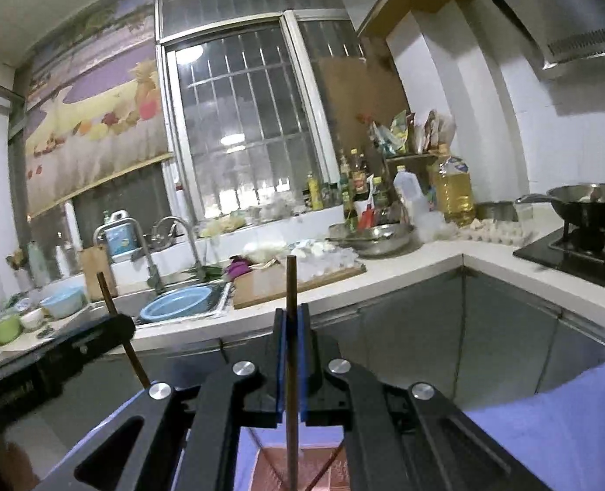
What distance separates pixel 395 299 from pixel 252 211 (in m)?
0.744

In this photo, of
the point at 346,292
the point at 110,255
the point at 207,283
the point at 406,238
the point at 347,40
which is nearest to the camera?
the point at 346,292

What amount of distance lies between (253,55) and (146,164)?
33.92 inches

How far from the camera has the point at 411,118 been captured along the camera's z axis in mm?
1000

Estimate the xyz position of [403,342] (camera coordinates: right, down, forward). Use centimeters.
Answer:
(30.9, 29.2, 74.0)

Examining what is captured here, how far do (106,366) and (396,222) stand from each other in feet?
3.893

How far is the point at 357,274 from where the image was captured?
74.9cm

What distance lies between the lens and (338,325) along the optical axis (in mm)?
692

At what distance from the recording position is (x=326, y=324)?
68.6cm

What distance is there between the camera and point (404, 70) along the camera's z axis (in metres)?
1.073

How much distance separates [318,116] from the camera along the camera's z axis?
1.185 metres

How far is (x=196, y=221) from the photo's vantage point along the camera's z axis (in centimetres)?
121.3

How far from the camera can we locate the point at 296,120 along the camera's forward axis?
134.5 cm

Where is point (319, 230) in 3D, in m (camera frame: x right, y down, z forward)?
(0.076, -0.066, 1.168)

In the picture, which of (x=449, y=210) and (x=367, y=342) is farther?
(x=449, y=210)

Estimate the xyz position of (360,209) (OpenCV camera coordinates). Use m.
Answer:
(0.253, -0.156, 1.147)

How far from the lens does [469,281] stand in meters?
0.710

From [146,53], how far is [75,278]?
4.173 ft

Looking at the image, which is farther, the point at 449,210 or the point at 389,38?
the point at 389,38

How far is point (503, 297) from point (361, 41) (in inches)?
57.08

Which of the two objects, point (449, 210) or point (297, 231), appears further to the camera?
point (297, 231)

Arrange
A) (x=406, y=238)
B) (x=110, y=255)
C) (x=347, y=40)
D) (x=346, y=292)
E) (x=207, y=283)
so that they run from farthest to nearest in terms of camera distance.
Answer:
1. (x=347, y=40)
2. (x=110, y=255)
3. (x=207, y=283)
4. (x=406, y=238)
5. (x=346, y=292)

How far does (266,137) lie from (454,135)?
3.047ft
